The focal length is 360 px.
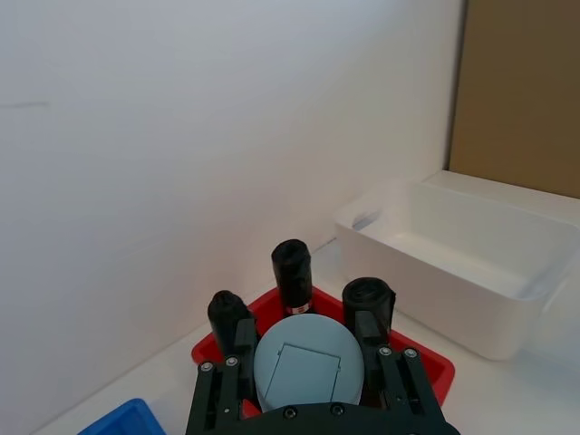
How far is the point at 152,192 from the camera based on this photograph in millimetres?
431

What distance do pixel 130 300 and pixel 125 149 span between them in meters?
0.19

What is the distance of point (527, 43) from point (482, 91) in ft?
0.40

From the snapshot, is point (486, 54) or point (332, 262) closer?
point (332, 262)

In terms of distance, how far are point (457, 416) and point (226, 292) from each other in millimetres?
285

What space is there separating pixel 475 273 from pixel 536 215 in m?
0.13

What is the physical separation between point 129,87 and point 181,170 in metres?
0.11

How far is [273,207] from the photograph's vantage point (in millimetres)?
575

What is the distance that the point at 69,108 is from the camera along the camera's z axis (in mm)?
350

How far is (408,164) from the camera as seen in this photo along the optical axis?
83.2 cm

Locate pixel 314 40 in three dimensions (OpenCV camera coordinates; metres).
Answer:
(0.035, -0.260, 0.537)

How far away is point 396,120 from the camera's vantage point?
2.456ft

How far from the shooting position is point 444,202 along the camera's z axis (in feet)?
1.97

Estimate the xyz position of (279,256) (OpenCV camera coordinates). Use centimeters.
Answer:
(-1.3, 4.8, 39.8)

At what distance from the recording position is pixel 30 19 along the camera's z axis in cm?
31.3

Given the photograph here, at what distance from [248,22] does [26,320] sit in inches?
16.93

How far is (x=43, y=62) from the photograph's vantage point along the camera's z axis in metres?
0.33

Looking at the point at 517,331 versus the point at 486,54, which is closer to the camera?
the point at 517,331

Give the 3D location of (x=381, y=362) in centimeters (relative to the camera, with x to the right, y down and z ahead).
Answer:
(3.8, 6.4, 15.2)

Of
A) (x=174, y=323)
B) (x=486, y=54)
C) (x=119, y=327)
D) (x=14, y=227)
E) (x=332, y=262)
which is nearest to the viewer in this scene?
(x=14, y=227)

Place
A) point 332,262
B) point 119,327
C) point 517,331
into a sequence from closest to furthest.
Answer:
point 517,331 → point 119,327 → point 332,262

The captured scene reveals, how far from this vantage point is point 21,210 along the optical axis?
0.34 metres

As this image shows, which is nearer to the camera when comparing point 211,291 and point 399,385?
point 399,385
